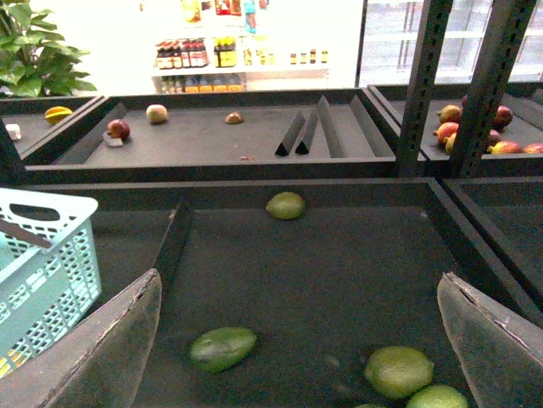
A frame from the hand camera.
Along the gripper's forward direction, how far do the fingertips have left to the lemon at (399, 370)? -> 0.197 m
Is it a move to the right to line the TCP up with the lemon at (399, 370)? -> Yes
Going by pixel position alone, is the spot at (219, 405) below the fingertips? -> Yes
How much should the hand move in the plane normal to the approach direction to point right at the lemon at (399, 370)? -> Right by 0.157 m, down by 0.331 m
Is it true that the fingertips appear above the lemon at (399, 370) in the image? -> Yes
